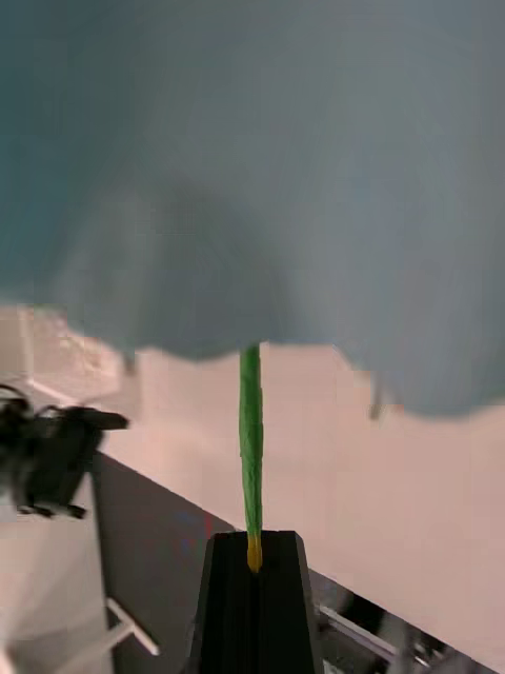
Looking at this photo, what's the depth of the surface at (100,423), in feet? 1.6 ft.
camera to the surface at (96,470) distance pls
Use feet. 9.1 ft.
How far is the surface at (176,510) to the surface at (100,423), in feet? 6.2 ft.
